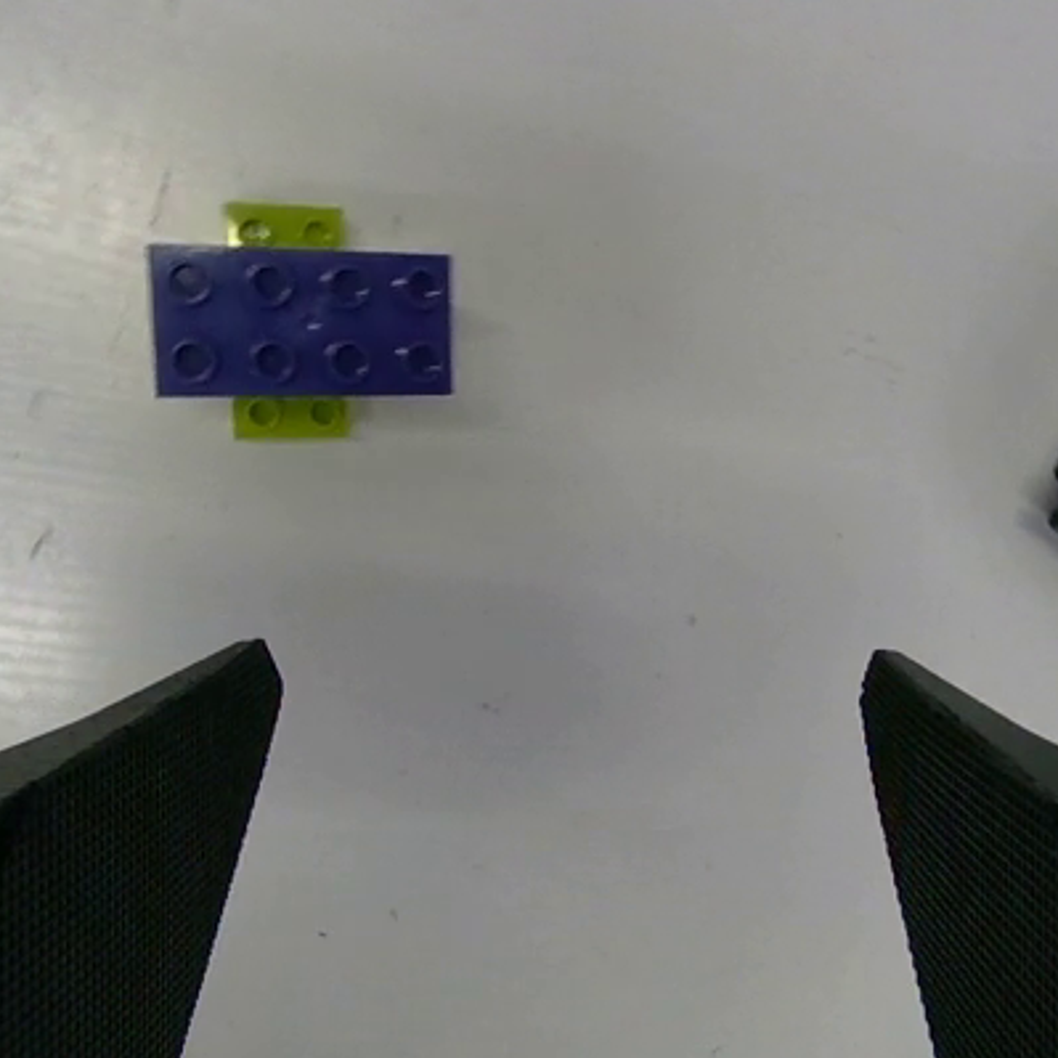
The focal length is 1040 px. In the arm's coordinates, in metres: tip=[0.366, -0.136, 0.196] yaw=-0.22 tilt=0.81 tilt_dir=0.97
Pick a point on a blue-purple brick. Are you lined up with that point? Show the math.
Blue-purple brick: at (303, 322)
Where the gripper would land if lowered vertically: (375, 513)
Gap right in the image ~ -0.027 m
Gap up in the image ~ 0.052 m
Image right, in the arm's axes = (cos(yaw), sin(yaw)) = (cos(-0.22), sin(-0.22)) = (0.976, -0.218)
Image up, in the arm's axes = (-sin(yaw), cos(yaw)) = (0.218, 0.976)
Move = gap right * image right + gap up * image up = -0.027 * (0.976, -0.218) + 0.052 * (0.218, 0.976) = (-0.015, 0.057) m
Target = tip + move = (0.366, -0.136) + (-0.015, 0.057) = (0.351, -0.079) m
Length of the move = sqrt((-0.015)**2 + 0.057**2) = 0.059 m
Lined up (within 0.02 m)? 0.059 >= 0.02, so no
